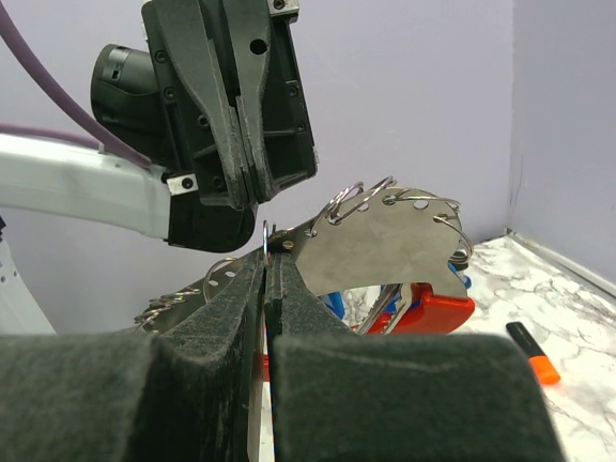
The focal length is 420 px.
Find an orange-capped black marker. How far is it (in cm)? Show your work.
Pixel: (547, 373)
Edges: (511, 322), (553, 383)
Span in the image = sqrt((553 - 511)^2 + (383 - 322)^2) = 74 px
Real span: about 10.0 cm
Depth = focal length * real span / span in the image = 420 * 10.0 / 74 = 56.8 cm
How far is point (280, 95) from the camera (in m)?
0.208
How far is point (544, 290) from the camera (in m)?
0.677
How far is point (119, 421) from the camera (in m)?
0.030
